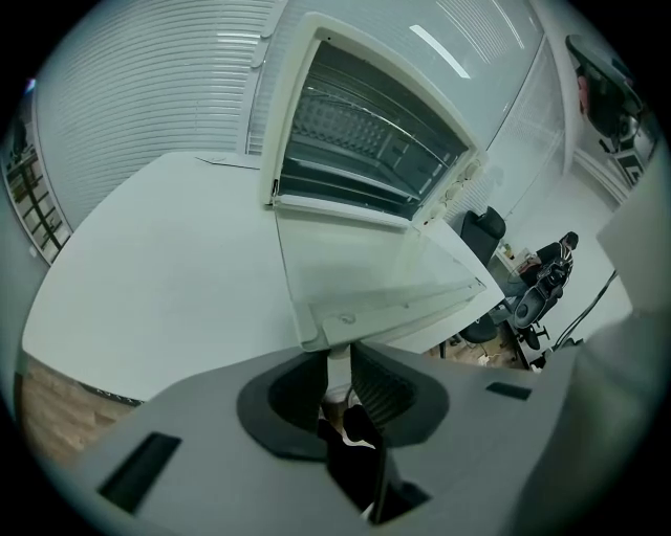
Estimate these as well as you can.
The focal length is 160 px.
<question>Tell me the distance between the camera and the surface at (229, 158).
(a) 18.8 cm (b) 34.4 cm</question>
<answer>b</answer>
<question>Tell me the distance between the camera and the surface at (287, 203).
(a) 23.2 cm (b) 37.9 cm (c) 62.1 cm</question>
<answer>a</answer>
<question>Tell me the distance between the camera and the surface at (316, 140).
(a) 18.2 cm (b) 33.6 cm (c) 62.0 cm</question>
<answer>b</answer>
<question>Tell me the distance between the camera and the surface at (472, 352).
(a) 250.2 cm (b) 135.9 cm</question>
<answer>b</answer>
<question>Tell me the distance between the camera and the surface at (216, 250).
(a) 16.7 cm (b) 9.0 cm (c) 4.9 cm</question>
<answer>a</answer>
